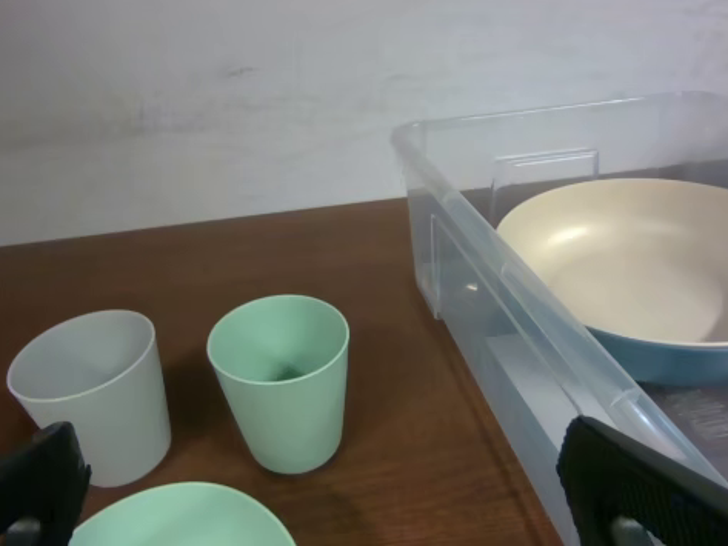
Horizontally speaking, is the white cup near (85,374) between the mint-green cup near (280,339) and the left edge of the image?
yes

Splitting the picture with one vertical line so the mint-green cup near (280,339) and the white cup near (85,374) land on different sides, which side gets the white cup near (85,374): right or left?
left

